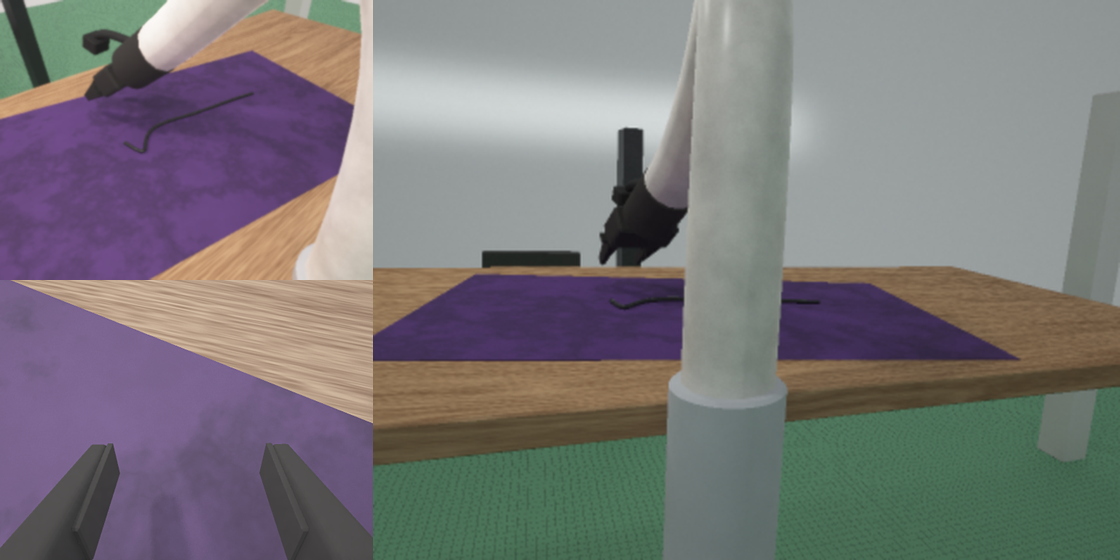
Given pixel (263, 283) and pixel (129, 426), return the one closer to the camera.
pixel (129, 426)
Tell me how far into the scene pixel (211, 464) sits, measured from the camera.
11.9 cm
Camera distance of pixel (356, 311)?
14.4 cm
What distance is pixel (228, 371) from the camera at?
13.4 cm
Depth reading at pixel (359, 451)?
11.8 cm
the camera and pixel (320, 461) more than 20 cm apart? Reply YES or NO.
NO
